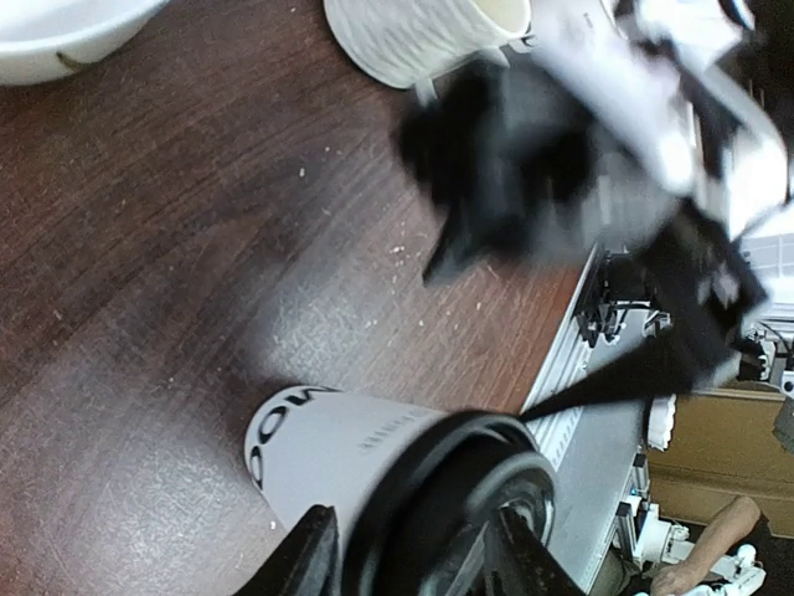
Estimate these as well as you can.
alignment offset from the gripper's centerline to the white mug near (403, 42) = 0.5 cm left, 13.7 cm up.
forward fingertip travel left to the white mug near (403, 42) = 17.1 cm.
